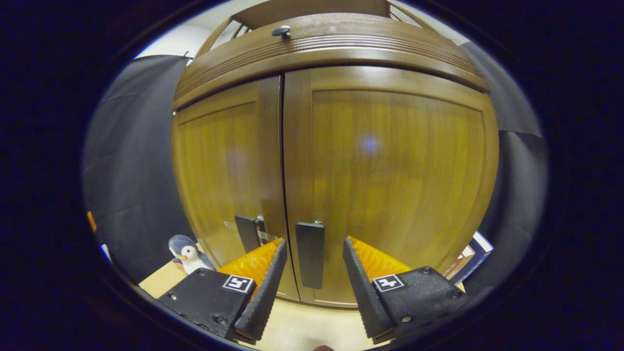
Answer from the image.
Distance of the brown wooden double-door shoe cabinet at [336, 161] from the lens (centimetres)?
14.8
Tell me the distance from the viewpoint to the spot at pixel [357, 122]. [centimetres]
13.1
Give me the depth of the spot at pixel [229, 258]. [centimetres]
27.8
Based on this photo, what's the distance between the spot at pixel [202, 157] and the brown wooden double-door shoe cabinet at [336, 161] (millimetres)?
203
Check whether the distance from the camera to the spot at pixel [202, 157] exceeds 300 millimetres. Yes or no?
no
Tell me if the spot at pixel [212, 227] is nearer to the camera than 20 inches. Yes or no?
yes
